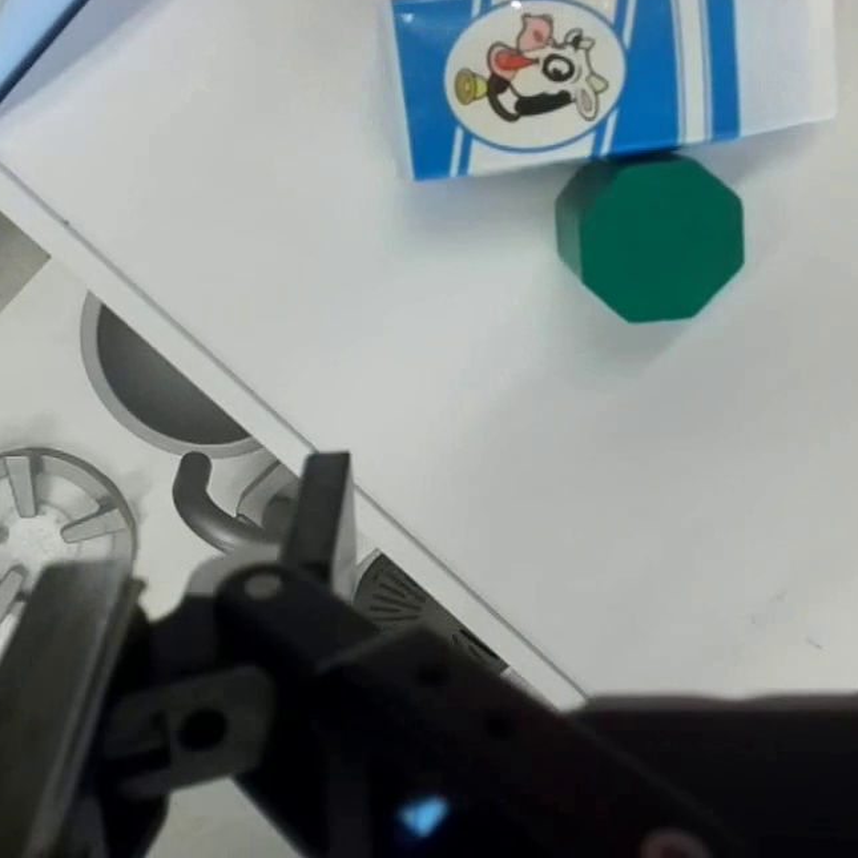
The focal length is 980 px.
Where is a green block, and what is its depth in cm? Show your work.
Pixel: (644, 210)
Edge pixels: (644, 157), (657, 320)
Size in pixels = √((657 − 644)² + (320 − 157)²) = 164 px
Real size ≈ 3.8 cm
Distance = focal length × real size ÷ size in pixels = 980 × 3.8 ÷ 164 = 22.7 cm
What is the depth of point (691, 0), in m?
0.209
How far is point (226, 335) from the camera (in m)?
0.271
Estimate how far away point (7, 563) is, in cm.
68.6
